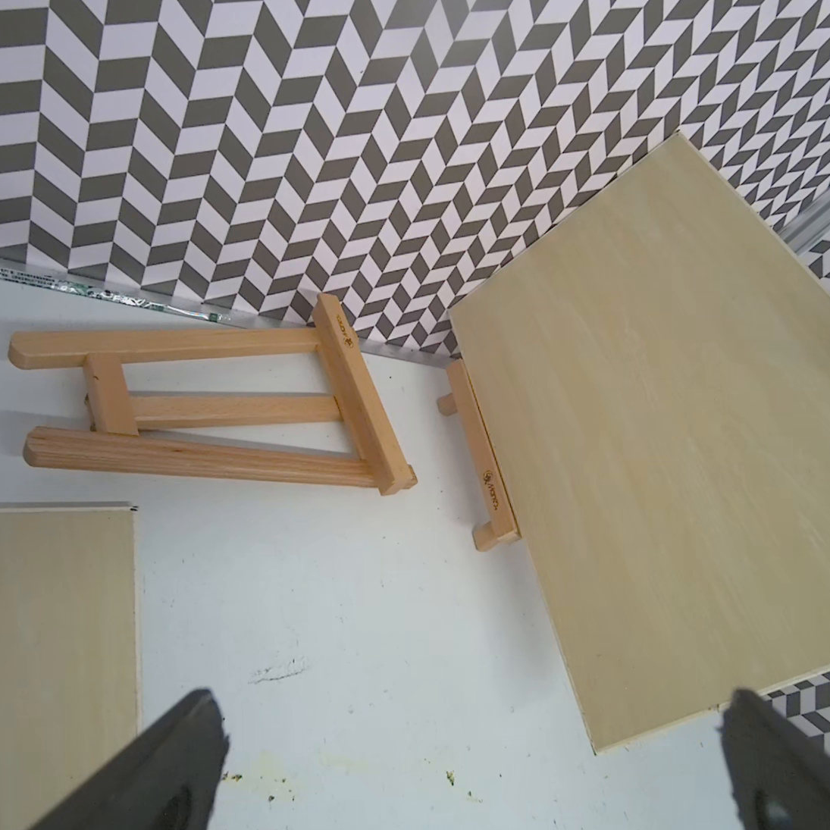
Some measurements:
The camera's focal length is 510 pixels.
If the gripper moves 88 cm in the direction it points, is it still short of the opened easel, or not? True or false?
False.

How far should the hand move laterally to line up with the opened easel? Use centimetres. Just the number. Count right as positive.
5.6

